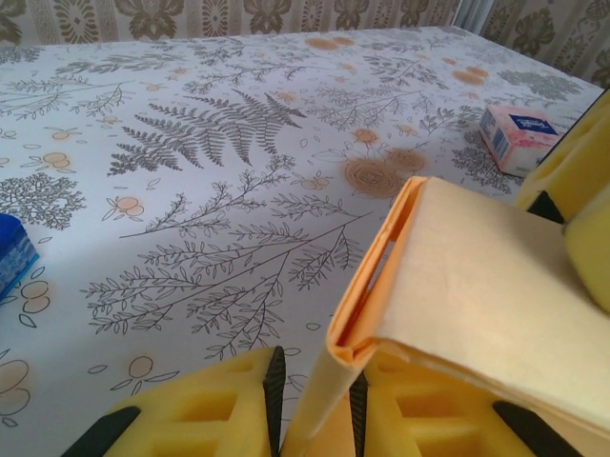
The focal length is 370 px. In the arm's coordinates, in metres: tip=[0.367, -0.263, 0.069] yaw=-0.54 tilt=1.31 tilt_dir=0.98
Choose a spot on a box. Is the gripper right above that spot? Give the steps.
Box: pixel (519, 135)
Spot straight below the gripper: (290, 441)
Offset right in the image ≈ 0.166 m
Offset up in the image ≈ 0.210 m
Image right, in the arm's axes = (cos(yaw), sin(yaw)) = (cos(-0.54), sin(-0.54)) = (0.858, -0.514)
Image up, in the arm's axes = (-sin(yaw), cos(yaw)) = (0.514, 0.858)
Move = offset right · image right + offset up · image up = 0.166 · (0.858, -0.514) + 0.210 · (0.514, 0.858) = (0.250, 0.095) m
Target = tip + move = (0.367, -0.263) + (0.250, 0.095) = (0.617, -0.168) m
Distance to move = √(0.250² + 0.095²) = 0.267 m
Lined up (within 0.02 m)? 0.267 ≥ 0.02, so no
